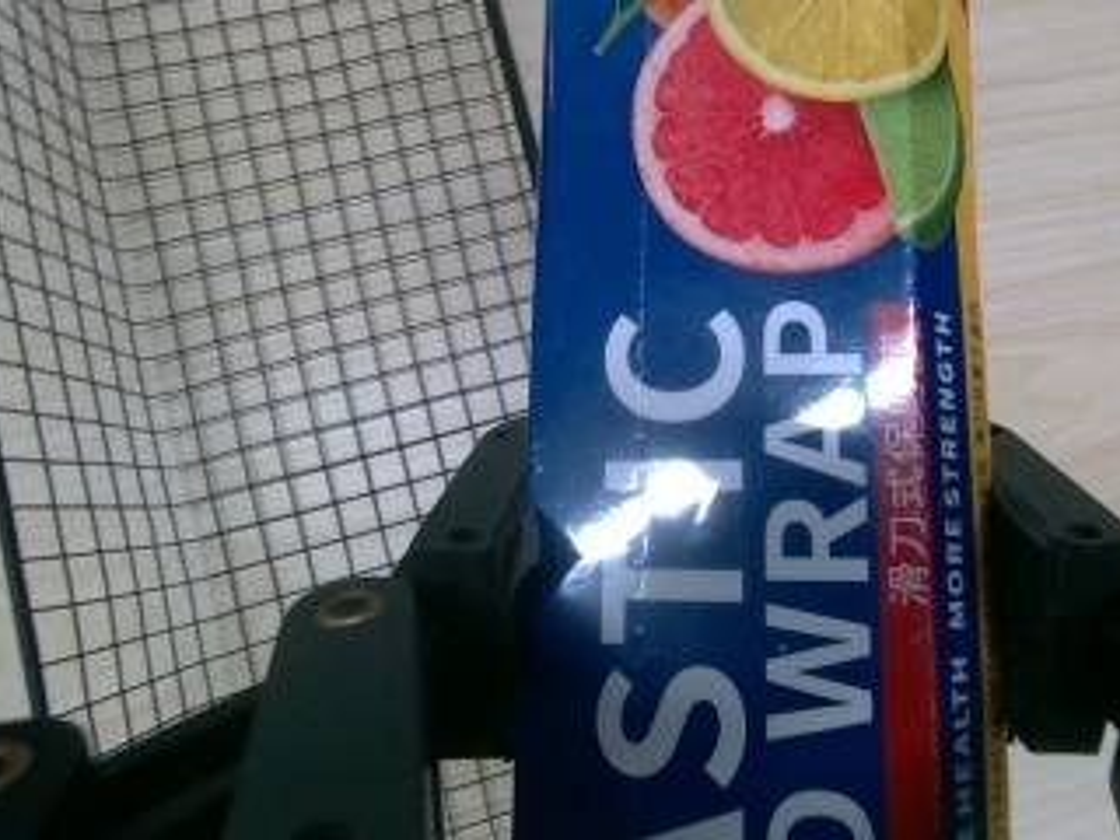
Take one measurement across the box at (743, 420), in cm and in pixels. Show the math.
Real span ~ 4.2 cm
Opposite edges: (533, 420), (985, 420)
Span in pixels = 985 - 533 = 452 px
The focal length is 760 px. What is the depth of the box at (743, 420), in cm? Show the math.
Depth = focal length * real span / span in pixels = 760 * 4.2 / 452 = 7.1 cm
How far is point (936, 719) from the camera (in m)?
0.066
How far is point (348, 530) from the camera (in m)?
0.257
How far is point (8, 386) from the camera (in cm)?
25.4
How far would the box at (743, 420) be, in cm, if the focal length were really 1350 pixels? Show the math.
Depth = focal length * real span / span in pixels = 1350 * 4.2 / 452 = 12.5 cm
